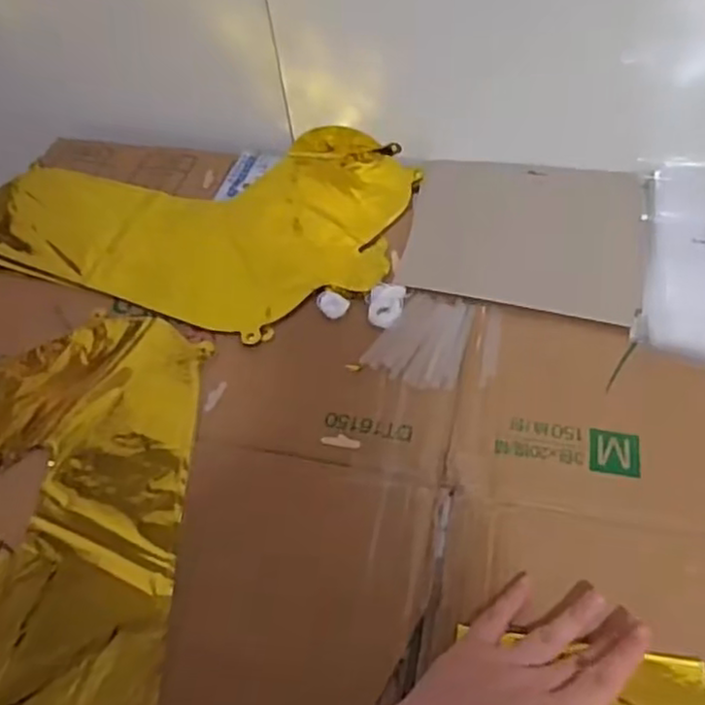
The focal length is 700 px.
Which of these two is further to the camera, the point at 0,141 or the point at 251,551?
the point at 0,141

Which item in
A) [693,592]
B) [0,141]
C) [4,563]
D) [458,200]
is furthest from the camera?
[0,141]

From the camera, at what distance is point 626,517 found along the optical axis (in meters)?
0.456

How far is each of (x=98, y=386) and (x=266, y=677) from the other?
0.252 m

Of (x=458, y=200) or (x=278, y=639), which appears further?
(x=458, y=200)

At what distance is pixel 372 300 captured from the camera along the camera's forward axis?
0.569 meters

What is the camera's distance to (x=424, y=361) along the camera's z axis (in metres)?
0.534

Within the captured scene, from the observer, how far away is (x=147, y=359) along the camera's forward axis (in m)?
0.561

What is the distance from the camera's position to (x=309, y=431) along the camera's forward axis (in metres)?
0.507

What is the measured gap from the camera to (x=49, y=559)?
47.2 cm

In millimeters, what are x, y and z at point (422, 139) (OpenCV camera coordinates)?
(70, -211, 680)

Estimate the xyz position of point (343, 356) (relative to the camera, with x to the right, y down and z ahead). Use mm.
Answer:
(-7, 3, 545)

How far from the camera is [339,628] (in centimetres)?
43.6

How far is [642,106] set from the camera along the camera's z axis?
0.649 metres

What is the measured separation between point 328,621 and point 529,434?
7.23 inches

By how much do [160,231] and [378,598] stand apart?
38.3 cm

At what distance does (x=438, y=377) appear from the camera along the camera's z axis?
0.525 meters

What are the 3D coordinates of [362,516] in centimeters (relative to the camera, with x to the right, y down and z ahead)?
(0.7, 10.7, 46.9)

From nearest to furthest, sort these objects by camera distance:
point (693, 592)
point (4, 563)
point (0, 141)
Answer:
point (693, 592) → point (4, 563) → point (0, 141)

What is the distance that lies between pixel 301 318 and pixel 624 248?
12.35 inches

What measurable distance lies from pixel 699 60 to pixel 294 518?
532 mm

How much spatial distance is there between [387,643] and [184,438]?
20.1cm
